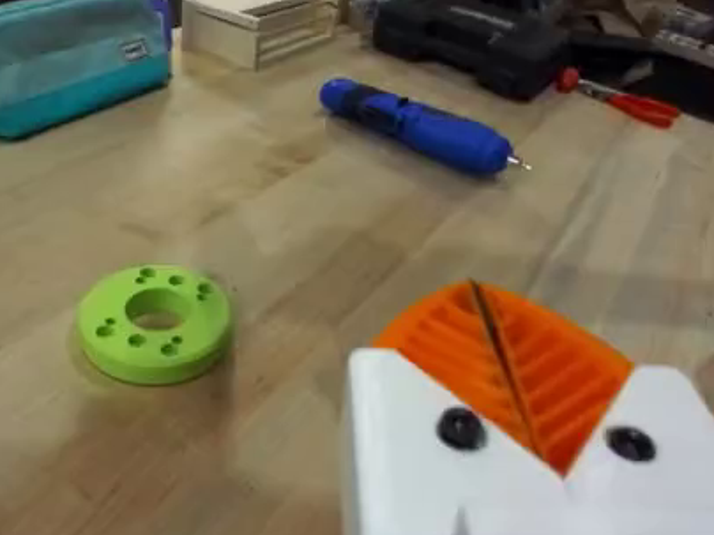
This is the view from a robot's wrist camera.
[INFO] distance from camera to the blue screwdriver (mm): 628
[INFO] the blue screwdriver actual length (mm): 211
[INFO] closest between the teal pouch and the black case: teal pouch
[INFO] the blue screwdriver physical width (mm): 45
